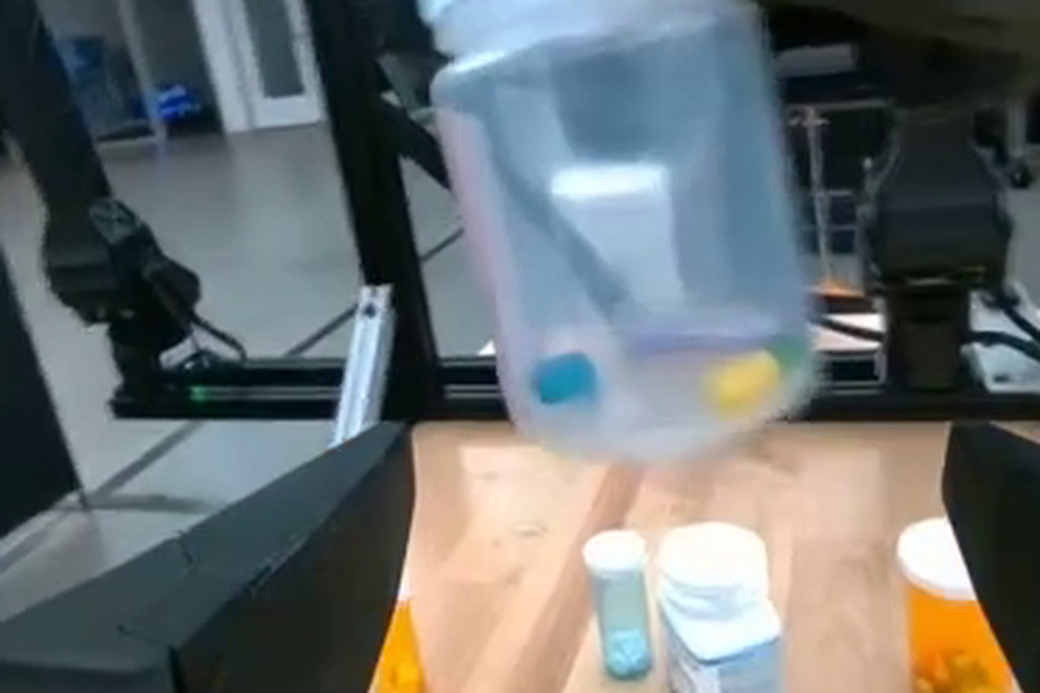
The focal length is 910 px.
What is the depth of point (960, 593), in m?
0.336
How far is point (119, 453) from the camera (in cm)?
263.4
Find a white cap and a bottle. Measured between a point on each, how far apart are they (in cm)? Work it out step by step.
White cap: pixel (932, 562), depth ≈ 34.9 cm
Bottle: pixel (719, 618), depth ≈ 33.2 cm
Difference in the image plane ≈ 8.6 cm
Depth difference = 34.9 - 33.2 = 1.7 cm
Straight-line distance = sqrt(difference in the image plane^2 + depth difference^2) = sqrt(8.6^2 + 1.7^2) = 8.8 cm
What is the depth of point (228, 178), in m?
4.671
